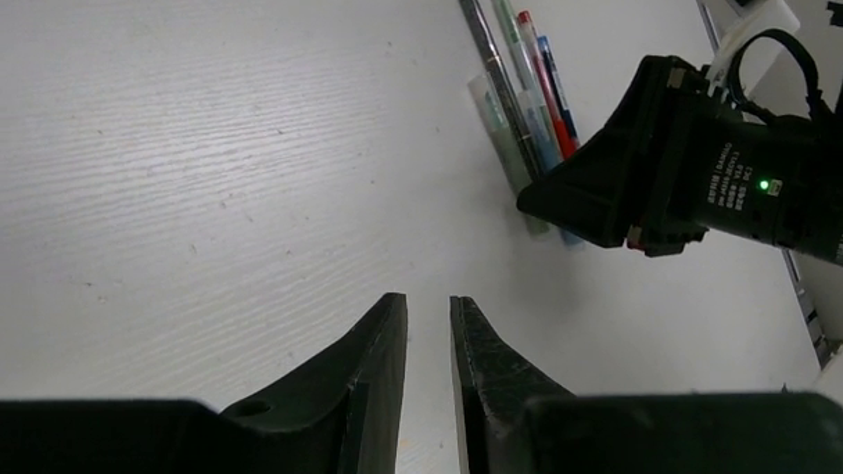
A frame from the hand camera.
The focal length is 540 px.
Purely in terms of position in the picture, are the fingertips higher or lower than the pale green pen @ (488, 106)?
In the picture, the fingertips appear lower than the pale green pen @ (488, 106).
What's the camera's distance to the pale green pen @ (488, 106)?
About 14.4 inches.
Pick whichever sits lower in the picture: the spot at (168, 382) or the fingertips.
In the picture, the spot at (168, 382) appears lower than the fingertips.
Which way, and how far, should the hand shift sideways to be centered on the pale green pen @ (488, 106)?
1.4 inches to the right or so.
